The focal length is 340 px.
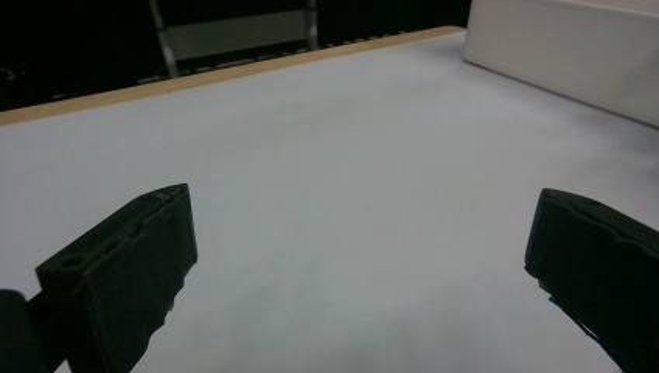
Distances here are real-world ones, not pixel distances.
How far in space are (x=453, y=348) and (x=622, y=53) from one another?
35.1cm

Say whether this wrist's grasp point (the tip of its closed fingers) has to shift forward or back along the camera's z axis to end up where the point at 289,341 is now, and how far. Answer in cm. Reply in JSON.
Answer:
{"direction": "forward", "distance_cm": 5.4}

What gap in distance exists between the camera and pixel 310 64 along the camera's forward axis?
47.2 cm

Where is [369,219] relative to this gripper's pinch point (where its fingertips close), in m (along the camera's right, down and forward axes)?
(0.018, 0.015, 0.120)

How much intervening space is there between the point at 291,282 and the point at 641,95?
38.6 centimetres

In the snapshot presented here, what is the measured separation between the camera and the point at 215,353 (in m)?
0.162

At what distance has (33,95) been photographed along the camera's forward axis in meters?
1.433

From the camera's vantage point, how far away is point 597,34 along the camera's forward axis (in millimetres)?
339

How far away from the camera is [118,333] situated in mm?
61

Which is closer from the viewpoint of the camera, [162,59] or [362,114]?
[362,114]

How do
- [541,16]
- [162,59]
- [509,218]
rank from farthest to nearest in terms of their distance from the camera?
[162,59] → [541,16] → [509,218]

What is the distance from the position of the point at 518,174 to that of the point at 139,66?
175.8 centimetres

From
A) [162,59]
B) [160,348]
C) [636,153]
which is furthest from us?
[162,59]

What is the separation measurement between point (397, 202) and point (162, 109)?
274 mm

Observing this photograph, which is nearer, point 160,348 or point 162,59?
point 160,348

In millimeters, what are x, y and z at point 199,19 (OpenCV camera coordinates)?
(-630, -812, 1626)

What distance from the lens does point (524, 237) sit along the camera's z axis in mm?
222

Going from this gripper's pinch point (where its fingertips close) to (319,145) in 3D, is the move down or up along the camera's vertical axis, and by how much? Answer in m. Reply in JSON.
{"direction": "up", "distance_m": 0.045}

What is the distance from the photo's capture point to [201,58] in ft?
5.528

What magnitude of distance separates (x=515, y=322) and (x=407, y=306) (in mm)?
56

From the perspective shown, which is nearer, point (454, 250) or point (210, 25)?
point (454, 250)

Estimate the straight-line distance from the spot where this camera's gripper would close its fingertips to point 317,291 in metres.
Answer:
0.093

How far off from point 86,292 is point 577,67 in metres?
0.463

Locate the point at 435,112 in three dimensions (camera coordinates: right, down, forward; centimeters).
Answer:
(11.3, -7.9, 35.8)

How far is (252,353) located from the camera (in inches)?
6.39

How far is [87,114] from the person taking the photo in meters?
0.355

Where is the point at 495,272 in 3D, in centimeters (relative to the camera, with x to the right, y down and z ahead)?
(9.8, 5.1, 20.0)
